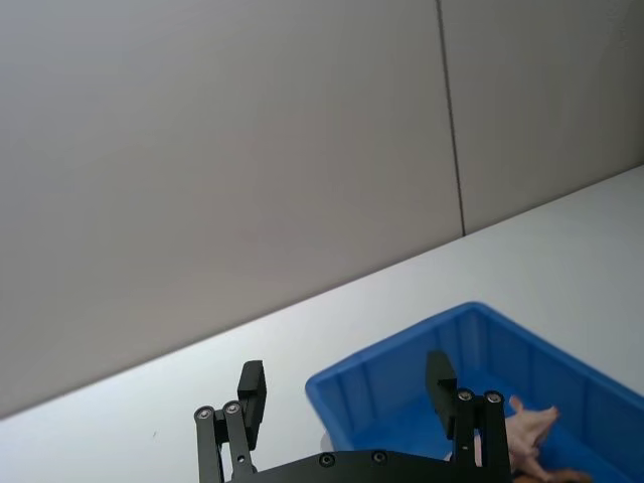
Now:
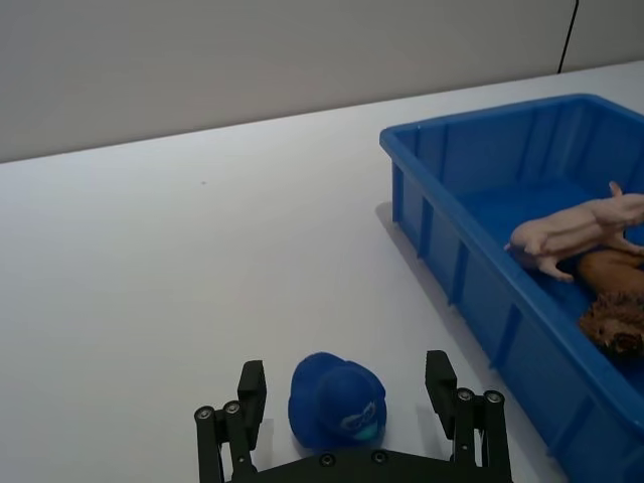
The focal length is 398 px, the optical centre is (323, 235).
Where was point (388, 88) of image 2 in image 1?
[322, 280]
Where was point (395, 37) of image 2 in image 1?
[318, 241]
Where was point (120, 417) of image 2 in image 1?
out of view
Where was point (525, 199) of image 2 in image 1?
hidden
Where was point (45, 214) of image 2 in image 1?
out of view
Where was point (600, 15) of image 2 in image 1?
[481, 187]
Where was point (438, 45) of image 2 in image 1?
[356, 238]
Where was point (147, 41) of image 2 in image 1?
[93, 298]
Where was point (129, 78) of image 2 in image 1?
[78, 333]
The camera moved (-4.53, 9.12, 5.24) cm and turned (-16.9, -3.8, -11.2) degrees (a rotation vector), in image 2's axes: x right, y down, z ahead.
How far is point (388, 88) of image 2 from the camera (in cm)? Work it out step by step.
Match in image 1: (322, 280)
Lens distortion: small
Corrected for the turn = (322, 280) rotated by (16.9, 3.8, 11.2) degrees = (351, 164)
Parallax in y = 164 - 88 = 76 px
Pixels from centre = 164 - 235 = -71 px
Depth = (focal length · move down - pixels from centre · move ahead) / parallax = (398 · 9.12 - (-71) · 5.24) / 76 = (3629.76 - (-372.04)) / 76 = 4001.8 / 76 = 52.7 cm
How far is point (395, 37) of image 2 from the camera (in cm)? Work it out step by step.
Match in image 1: (318, 241)
Lens distortion: small
Corrected for the turn = (318, 241) rotated by (16.9, 3.8, 11.2) degrees = (356, 123)
Parallax in y = 123 - 37 = 86 px
Pixels from centre = 123 - 235 = -112 px
Depth = (focal length · move down - pixels from centre · move ahead) / parallax = (398 · 9.12 - (-112) · 5.24) / 86 = (3629.76 - (-586.88)) / 86 = 4216.64 / 86 = 49.0 cm
